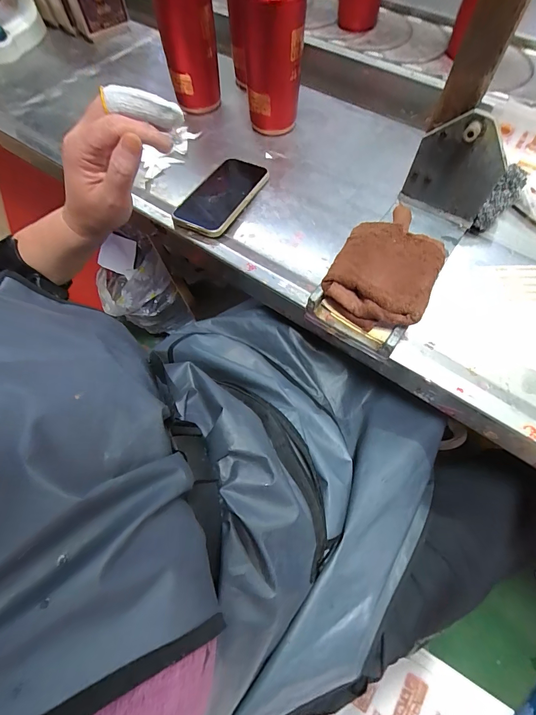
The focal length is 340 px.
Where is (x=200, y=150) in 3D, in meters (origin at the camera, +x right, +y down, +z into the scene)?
(-0.108, -0.330, 0.545)

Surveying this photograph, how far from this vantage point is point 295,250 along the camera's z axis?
44.3 cm

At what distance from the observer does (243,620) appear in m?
0.242

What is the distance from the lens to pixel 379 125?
0.560 meters

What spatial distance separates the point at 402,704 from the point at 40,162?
92.7cm

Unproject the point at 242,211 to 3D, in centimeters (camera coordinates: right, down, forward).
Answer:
(-3.5, -20.1, 46.9)

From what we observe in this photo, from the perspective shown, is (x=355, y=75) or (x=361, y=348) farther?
(x=355, y=75)

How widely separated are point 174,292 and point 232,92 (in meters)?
0.459

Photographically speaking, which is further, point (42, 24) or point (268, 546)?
point (42, 24)

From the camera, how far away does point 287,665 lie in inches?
10.97

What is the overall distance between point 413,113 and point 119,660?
2.634 ft

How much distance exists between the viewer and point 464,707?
0.422m

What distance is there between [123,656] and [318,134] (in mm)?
646

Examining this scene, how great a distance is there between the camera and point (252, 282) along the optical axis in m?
0.426

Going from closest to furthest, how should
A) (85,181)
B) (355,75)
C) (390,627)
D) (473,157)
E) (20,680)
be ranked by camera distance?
(20,680) < (85,181) < (390,627) < (473,157) < (355,75)

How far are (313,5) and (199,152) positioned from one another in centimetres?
43.1

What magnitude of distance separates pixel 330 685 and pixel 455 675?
0.261 m

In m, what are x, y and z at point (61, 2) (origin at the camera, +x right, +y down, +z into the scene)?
(-0.390, -0.671, 0.646)

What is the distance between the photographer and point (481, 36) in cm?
32.1

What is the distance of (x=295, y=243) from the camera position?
0.451 metres

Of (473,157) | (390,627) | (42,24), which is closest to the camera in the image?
(390,627)

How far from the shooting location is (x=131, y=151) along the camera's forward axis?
27.1 cm

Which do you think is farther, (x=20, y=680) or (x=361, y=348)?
(x=361, y=348)
